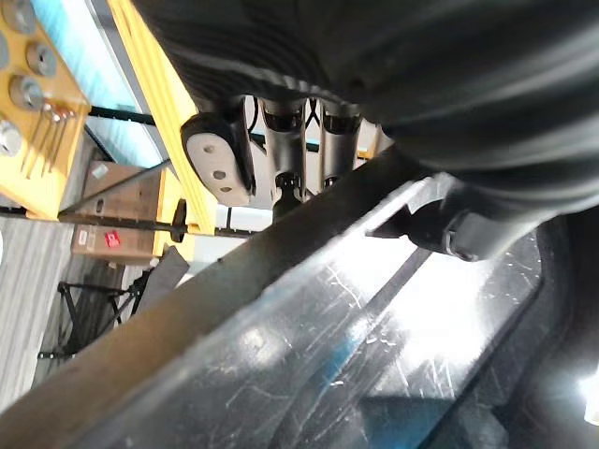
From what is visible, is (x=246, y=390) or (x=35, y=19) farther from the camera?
(x=35, y=19)

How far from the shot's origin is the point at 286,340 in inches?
3.77

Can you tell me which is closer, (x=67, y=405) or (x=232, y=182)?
(x=67, y=405)

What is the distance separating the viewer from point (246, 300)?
0.244ft

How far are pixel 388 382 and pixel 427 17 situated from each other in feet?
0.451

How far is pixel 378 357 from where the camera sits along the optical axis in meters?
0.127

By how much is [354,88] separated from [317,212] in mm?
33

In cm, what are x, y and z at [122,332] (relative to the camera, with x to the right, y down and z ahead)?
(-4.8, 2.6, 7.2)

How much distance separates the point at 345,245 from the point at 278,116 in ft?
0.163

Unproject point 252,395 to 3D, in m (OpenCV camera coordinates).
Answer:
(-0.018, 0.054, 0.094)

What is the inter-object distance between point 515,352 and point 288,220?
0.190m

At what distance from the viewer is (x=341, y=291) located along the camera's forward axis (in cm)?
10.8

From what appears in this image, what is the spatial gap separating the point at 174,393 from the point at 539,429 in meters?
0.211

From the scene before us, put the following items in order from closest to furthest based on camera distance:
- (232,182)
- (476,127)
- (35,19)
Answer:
(476,127) → (232,182) → (35,19)

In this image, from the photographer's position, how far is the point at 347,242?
0.079 m

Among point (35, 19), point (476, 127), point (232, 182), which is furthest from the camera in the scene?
point (35, 19)

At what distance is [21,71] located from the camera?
0.715 m

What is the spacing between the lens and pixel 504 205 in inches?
2.57

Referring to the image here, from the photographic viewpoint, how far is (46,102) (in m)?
0.814

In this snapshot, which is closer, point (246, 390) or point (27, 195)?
point (246, 390)

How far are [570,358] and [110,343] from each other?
10.13 inches

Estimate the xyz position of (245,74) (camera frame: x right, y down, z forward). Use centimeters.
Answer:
(-1.5, -3.9, 6.8)

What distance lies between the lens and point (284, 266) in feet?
0.241
